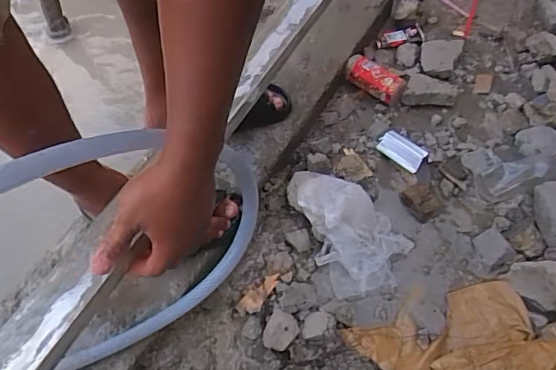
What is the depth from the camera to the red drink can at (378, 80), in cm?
97.2
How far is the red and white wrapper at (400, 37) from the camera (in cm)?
111.8
